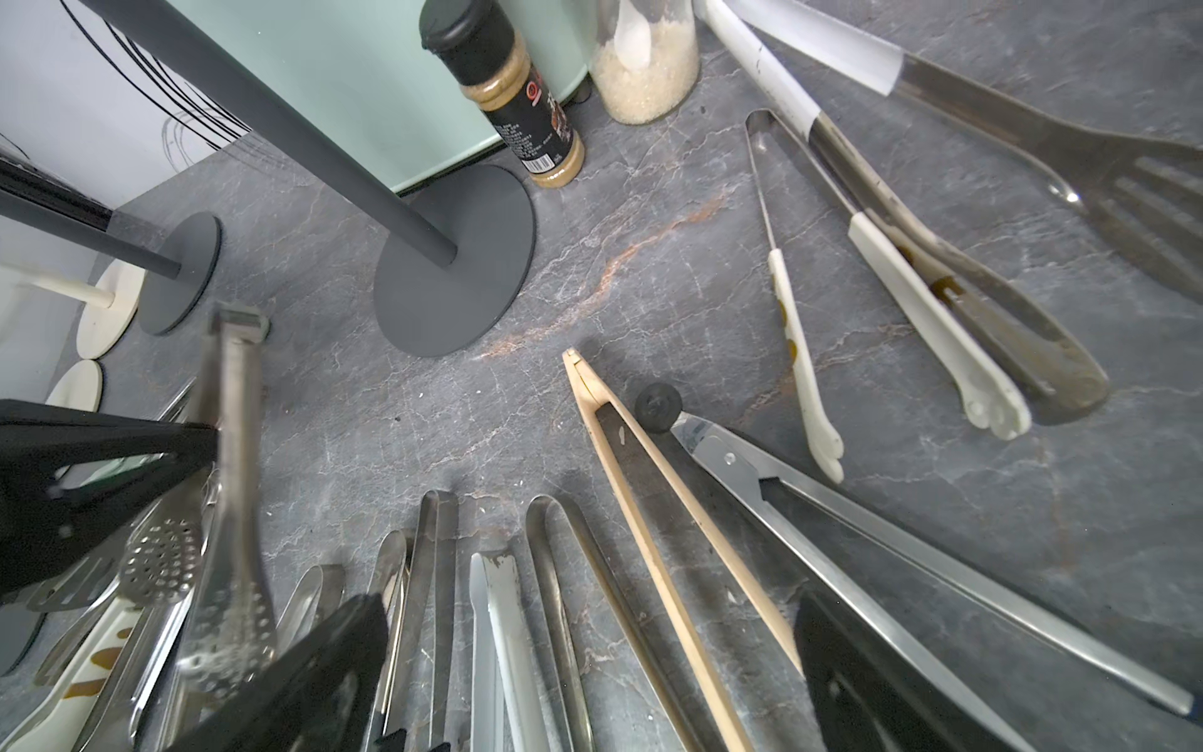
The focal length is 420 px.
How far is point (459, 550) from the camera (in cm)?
23.6
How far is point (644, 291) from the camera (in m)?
0.23
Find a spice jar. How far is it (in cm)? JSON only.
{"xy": [470, 32], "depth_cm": 18.8}
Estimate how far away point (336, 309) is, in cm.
34.0
